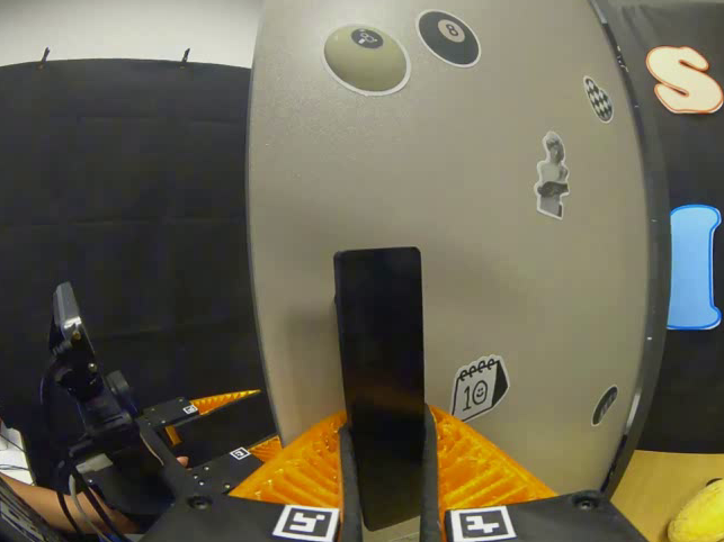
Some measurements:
[INFO] the point at [533, 82] farther than the point at [374, 486] by: 7.0 cm
[INFO] farther from camera (the point at [503, 44] vs the point at [342, 459]): the point at [503, 44]
[INFO] the point at [671, 339] vs the point at [332, 233] nearer: the point at [332, 233]
